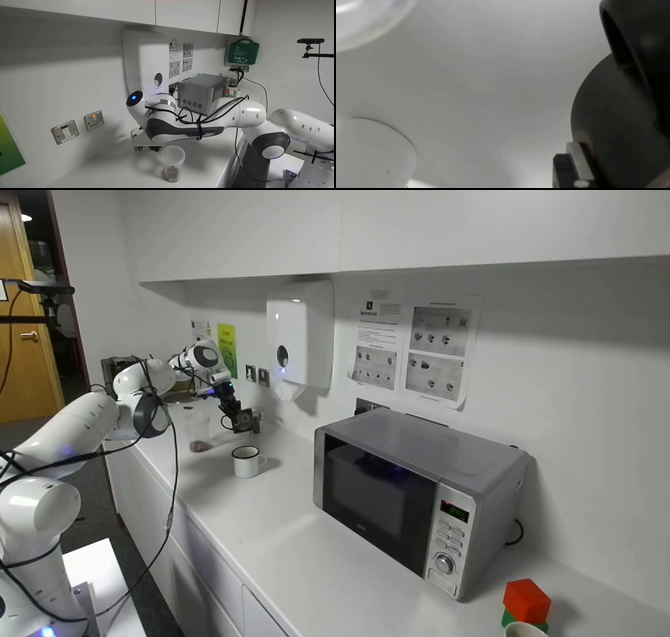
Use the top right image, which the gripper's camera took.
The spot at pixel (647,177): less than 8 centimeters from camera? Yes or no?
No
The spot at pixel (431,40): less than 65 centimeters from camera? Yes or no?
Yes
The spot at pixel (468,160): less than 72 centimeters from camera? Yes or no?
Yes
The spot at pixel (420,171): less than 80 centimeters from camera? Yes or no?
Yes
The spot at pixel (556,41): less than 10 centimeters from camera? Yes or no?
No
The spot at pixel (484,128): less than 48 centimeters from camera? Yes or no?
Yes
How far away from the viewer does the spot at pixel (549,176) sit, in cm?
~33.8 centimeters
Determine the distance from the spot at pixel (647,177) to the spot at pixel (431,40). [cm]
~18.9 centimeters
